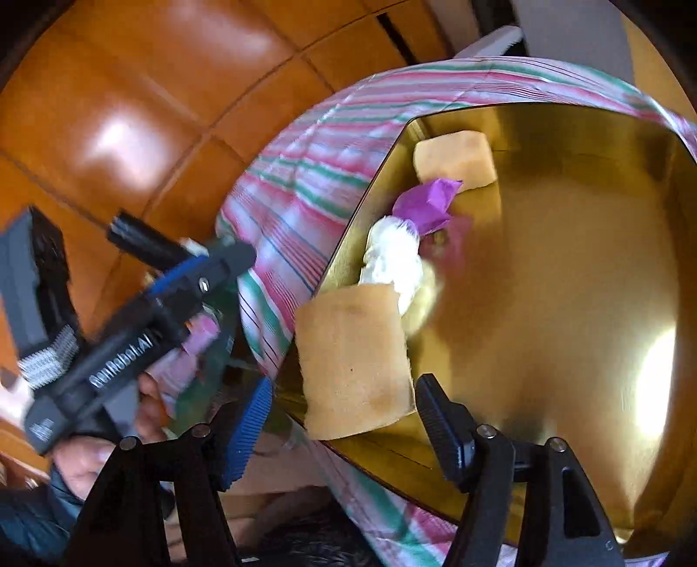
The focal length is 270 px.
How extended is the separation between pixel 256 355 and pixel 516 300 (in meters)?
0.248

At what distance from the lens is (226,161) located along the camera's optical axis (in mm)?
642

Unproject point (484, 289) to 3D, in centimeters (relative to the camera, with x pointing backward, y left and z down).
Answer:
(-15.8, -9.3, -1.0)

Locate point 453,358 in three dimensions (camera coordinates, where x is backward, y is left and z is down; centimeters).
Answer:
(-15.3, -6.8, 3.3)

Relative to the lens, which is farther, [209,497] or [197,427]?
[197,427]

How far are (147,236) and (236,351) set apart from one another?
0.265 m

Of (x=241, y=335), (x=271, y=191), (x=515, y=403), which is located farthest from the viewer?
(x=271, y=191)

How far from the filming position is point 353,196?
289 millimetres

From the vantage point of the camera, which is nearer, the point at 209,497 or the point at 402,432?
the point at 209,497

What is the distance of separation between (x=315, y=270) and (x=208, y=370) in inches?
8.26

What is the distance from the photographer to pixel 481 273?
16.4cm

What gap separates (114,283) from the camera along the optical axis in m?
0.611

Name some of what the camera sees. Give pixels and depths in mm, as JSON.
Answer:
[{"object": "crinkled purple wrapper", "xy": [424, 204], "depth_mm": 172}, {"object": "gold box", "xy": [566, 279], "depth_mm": 125}]

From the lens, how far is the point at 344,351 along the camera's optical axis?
0.132 metres

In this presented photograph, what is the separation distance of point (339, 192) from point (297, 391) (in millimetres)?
244

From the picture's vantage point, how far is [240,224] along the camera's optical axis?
16.64 inches

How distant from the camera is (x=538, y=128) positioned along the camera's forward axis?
0.477 feet

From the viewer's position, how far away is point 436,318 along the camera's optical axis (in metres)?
0.170
